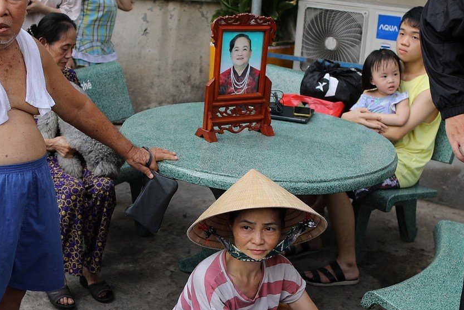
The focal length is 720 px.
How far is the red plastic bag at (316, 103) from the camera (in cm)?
436.3
